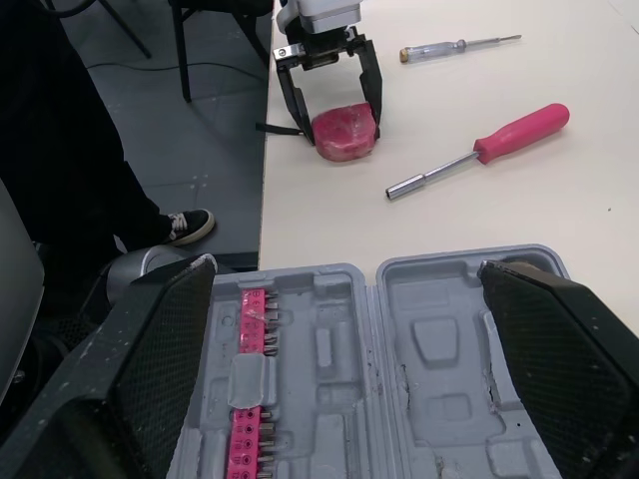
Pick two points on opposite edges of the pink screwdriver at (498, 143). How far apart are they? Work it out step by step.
Real span ≈ 16.6 cm
Edges: (387, 196), (568, 111)
Span in pixels = √((568 - 387)² + (196 - 111)²) = 200 px
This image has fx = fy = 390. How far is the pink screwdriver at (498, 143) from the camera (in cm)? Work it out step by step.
Distance = focal length × real span / span in pixels = 390 × 16.6 / 200 = 32.4 cm
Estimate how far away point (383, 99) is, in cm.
39.3
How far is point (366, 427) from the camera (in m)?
0.210
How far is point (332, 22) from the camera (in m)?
0.299
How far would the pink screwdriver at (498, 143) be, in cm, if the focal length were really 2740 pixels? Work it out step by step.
Distance = focal length × real span / span in pixels = 2740 × 16.6 / 200 = 227.4 cm
